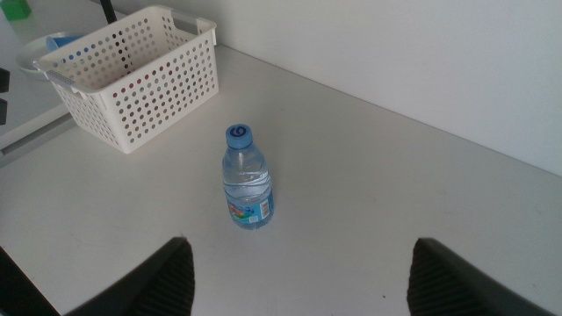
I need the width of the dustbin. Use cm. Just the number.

29.5

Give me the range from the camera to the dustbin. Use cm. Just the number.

60.4

